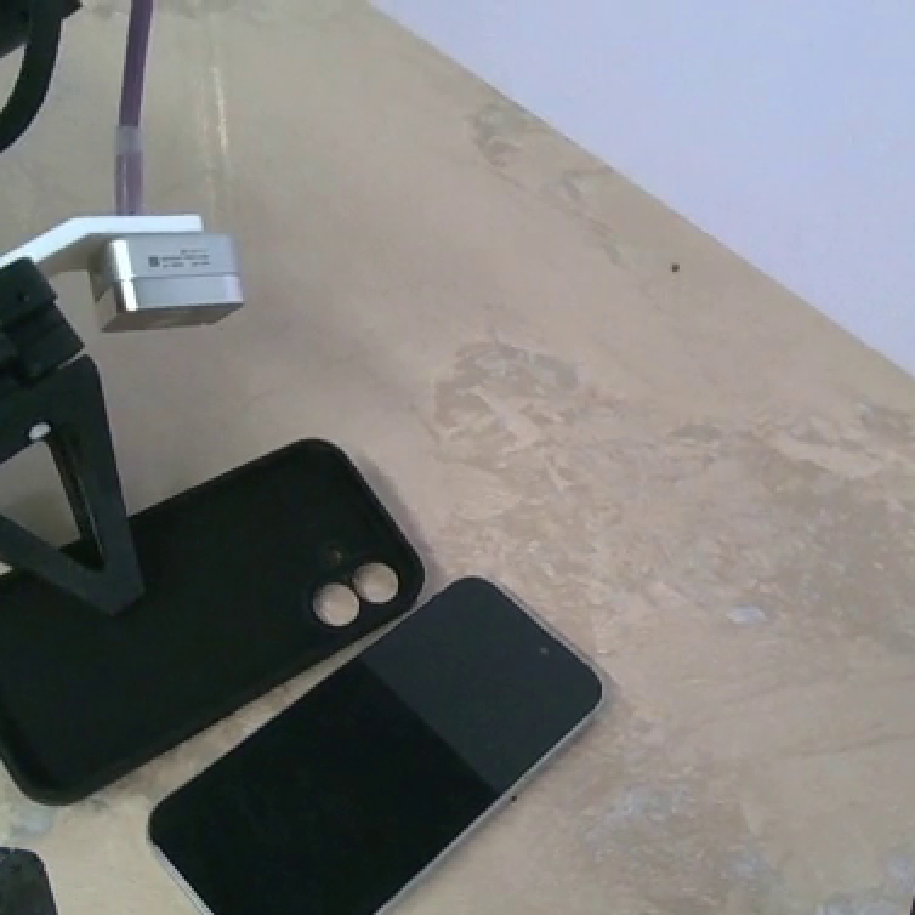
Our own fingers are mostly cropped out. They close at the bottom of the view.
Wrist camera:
Q: Given the gripper's current pointing direction, how far ahead of the fingertips is the case at (173, 620)? Answer in a sentence.
A: Looking down the gripper's axis, the fingertips are behind the case at (173, 620) by 21.5 centimeters.
Q: Do we move right or left to line up with the case at (173, 620)? Answer in a sentence.
A: The case at (173, 620) lies to the gripper's left.
